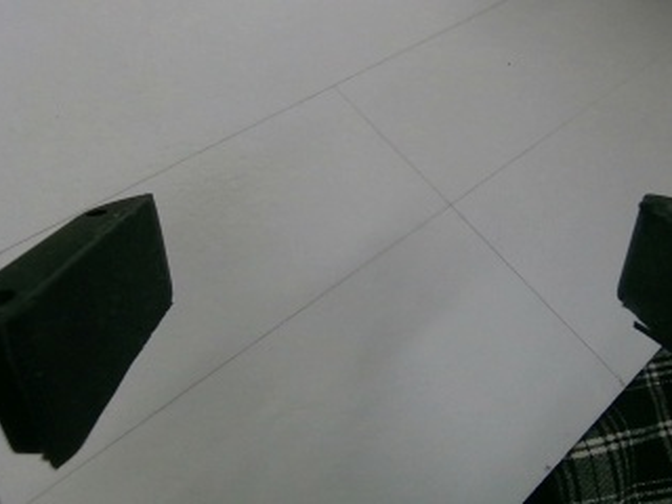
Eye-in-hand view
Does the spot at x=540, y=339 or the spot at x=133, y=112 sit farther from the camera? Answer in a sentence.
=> The spot at x=133, y=112, it's more distant.
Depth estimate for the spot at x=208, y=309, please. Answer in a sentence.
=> The depth is 188mm.
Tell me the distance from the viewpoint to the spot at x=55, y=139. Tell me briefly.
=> 221mm from the camera.
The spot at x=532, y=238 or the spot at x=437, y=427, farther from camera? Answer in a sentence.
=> It's the spot at x=532, y=238.
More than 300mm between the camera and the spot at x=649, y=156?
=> No.
